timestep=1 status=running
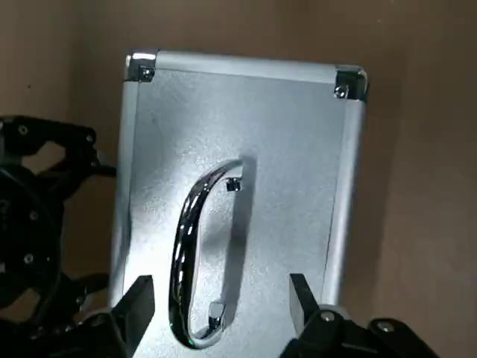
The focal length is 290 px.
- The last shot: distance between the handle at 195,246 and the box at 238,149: 7 cm
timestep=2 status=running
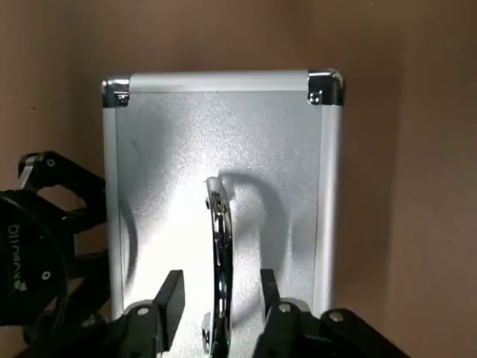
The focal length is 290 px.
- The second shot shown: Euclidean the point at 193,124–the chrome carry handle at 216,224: 7 cm
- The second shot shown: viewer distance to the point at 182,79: 19 cm
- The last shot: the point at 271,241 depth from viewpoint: 19 cm
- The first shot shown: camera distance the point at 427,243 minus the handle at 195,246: 17 cm
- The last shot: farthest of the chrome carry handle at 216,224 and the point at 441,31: The point at 441,31
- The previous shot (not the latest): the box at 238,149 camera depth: 19 cm
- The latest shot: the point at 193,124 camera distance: 19 cm
